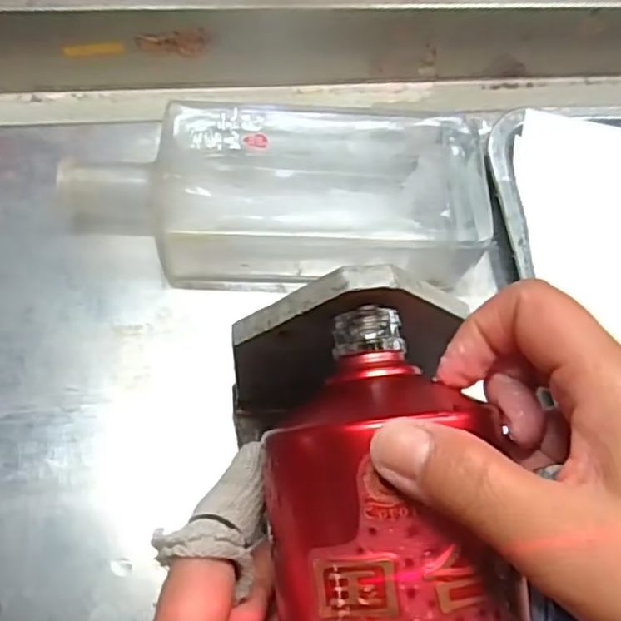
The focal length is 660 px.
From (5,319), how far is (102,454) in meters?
0.093

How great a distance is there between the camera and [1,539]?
30.3 cm

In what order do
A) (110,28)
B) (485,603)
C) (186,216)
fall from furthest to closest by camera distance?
(110,28) > (186,216) > (485,603)

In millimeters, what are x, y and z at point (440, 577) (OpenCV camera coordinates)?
(36, 75, 185)

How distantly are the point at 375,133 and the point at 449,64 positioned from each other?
0.470 feet

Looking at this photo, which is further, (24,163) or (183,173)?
(24,163)

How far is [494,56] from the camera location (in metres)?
0.465

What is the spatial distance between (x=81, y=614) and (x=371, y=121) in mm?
283

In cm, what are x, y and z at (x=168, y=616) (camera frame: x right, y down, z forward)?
(-4.2, 9.1, 19.6)

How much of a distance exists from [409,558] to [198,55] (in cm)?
35.5

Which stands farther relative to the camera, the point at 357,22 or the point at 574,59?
the point at 574,59

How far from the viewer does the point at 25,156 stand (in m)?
0.396

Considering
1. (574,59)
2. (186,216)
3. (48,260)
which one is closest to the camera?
(186,216)

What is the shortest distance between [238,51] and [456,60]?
0.153 m

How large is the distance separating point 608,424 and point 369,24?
32.9 cm

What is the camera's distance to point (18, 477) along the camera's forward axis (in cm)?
31.5

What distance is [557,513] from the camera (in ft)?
0.542

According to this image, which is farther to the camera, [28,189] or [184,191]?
[28,189]

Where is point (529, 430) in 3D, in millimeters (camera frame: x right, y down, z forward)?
(72, 40, 217)

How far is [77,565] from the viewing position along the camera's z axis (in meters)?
0.300

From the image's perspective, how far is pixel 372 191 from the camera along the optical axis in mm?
343

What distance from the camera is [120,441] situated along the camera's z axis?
328mm

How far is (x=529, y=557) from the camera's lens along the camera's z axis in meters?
0.165
